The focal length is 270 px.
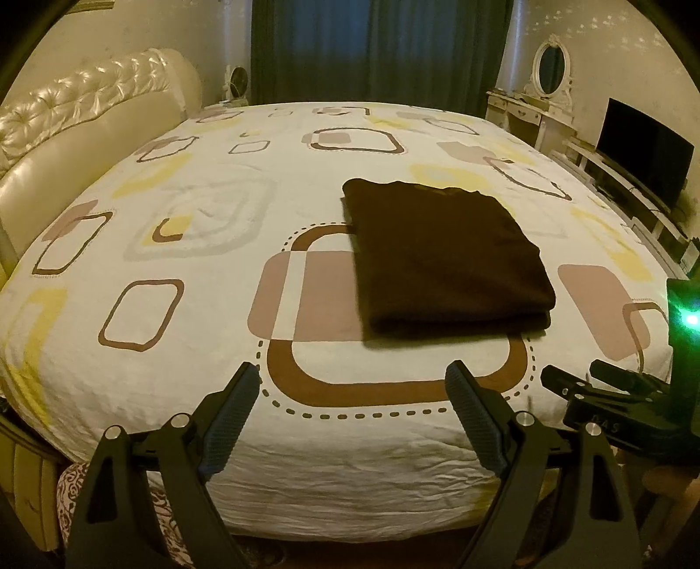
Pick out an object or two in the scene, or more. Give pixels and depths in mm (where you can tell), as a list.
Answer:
- dark television (643, 153)
- padded cream headboard (88, 131)
- oval mirror (549, 75)
- dark brown garment (446, 258): 241 mm
- patterned bed sheet (210, 333): 217 mm

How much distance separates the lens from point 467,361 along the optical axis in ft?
0.694

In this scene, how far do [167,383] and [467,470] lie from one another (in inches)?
9.81

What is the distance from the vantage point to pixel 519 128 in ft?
6.159

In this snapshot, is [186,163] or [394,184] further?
[186,163]

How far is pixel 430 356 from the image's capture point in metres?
0.214

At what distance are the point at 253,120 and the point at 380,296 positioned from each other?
112.3 centimetres

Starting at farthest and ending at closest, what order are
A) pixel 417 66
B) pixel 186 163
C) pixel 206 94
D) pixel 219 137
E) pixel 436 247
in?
1. pixel 417 66
2. pixel 206 94
3. pixel 219 137
4. pixel 186 163
5. pixel 436 247

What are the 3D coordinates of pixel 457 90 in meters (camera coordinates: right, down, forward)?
(1.233, -2.364, 2.279)

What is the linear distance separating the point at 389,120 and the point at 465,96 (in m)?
2.496

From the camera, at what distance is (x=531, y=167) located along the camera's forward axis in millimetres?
658

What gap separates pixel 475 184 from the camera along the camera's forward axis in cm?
48.3

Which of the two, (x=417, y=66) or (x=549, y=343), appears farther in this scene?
(x=417, y=66)

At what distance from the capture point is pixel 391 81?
2.267 metres

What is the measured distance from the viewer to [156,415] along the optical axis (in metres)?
0.157

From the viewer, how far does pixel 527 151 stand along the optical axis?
0.853 metres

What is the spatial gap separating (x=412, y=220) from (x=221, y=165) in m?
0.484

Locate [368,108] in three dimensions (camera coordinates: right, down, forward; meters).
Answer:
(0.079, -0.937, 1.126)
